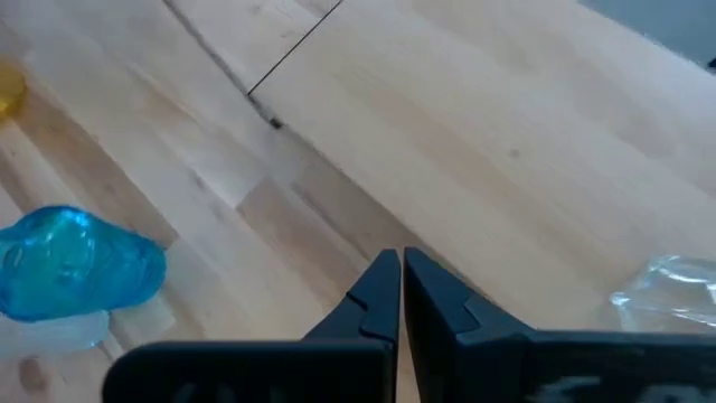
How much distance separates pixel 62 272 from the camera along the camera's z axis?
20.7 cm

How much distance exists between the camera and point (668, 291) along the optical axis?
19.6cm

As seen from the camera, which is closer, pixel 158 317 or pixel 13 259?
pixel 13 259

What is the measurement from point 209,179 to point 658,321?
12.50 inches

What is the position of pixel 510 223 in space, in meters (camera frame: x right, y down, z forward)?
(0.087, 0.013, 0.218)

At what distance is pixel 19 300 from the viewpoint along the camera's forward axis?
0.662 ft

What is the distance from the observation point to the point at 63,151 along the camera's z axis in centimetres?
33.0

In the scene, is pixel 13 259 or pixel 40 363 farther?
pixel 40 363

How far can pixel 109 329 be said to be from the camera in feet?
0.915

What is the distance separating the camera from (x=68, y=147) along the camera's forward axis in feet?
1.084

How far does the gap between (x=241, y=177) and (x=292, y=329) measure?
0.128m

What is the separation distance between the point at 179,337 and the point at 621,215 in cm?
30.9

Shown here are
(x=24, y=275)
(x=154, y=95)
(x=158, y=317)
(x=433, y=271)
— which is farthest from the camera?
(x=154, y=95)

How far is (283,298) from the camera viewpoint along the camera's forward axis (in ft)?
0.877

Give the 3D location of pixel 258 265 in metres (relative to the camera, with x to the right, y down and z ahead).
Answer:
(-0.081, 0.049, 0.276)

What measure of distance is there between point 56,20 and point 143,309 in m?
0.325

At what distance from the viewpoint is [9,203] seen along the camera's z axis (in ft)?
1.059

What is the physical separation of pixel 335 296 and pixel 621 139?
0.212 meters

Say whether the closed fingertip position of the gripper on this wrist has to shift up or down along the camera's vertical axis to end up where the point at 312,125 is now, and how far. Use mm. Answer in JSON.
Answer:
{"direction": "up", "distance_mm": 71}

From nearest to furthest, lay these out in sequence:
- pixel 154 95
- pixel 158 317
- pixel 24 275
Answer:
pixel 24 275 < pixel 158 317 < pixel 154 95

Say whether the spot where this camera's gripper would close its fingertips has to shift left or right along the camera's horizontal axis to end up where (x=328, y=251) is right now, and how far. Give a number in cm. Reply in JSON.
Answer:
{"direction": "left", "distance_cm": 3.8}

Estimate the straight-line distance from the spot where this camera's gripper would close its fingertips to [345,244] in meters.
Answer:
0.165

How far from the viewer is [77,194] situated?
0.316 meters

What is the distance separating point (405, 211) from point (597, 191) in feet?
0.375

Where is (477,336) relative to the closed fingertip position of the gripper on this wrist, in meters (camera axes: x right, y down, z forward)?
(0.007, 0.003, -0.051)

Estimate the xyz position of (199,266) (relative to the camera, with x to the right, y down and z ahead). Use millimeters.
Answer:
(-129, 51, 283)

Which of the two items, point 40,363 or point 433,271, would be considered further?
point 40,363
